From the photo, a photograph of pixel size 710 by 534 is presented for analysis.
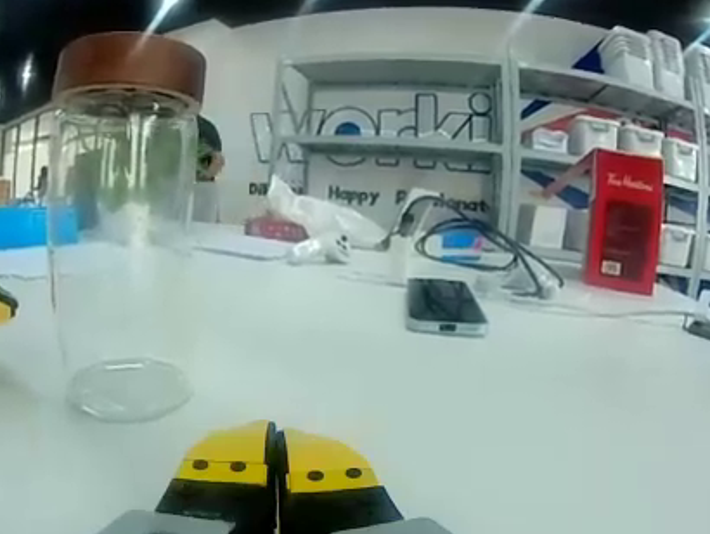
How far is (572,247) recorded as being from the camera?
2008 millimetres

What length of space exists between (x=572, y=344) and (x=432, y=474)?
0.802 ft

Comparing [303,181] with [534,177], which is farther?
[303,181]

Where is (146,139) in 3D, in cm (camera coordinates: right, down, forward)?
(-8.3, -5.2, 12.6)

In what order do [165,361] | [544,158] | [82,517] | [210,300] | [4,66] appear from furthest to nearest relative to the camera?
[4,66] > [544,158] > [210,300] > [165,361] > [82,517]

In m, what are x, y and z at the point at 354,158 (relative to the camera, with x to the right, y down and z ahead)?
(0.008, -0.831, 2.776)

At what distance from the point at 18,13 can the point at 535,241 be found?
198.13 inches

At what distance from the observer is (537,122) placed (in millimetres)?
2450

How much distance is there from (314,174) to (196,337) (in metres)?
2.738

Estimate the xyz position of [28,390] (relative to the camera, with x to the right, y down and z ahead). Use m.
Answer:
(-0.166, 0.070, 0.129)

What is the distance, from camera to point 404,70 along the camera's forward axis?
7.555 feet

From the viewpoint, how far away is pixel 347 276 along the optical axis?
0.542 m

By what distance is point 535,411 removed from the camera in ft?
0.607

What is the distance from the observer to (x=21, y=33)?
88.59 inches

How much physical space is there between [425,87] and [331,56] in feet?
2.685

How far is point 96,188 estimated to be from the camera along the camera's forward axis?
11.6cm

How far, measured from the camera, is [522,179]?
2438mm

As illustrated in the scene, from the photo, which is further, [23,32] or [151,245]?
[23,32]

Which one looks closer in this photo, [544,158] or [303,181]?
[544,158]

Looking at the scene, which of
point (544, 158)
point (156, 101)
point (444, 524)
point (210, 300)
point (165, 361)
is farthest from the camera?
point (544, 158)

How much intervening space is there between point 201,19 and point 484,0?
2670 mm

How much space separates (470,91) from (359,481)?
2.951 metres

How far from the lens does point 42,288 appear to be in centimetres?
30.6
